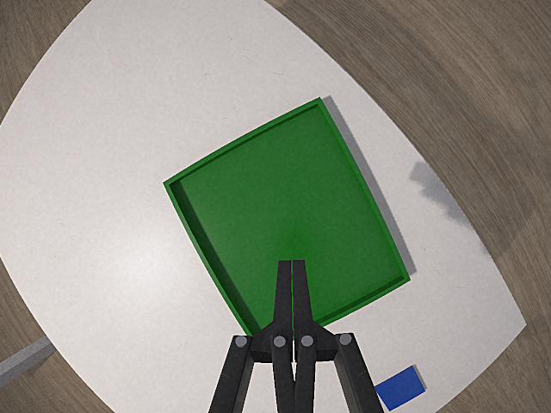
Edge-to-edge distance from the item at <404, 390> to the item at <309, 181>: 123 millimeters
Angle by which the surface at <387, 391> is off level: 0 degrees
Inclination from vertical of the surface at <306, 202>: 90 degrees
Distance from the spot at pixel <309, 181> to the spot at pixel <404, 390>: 298 millimeters
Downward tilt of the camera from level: 85 degrees
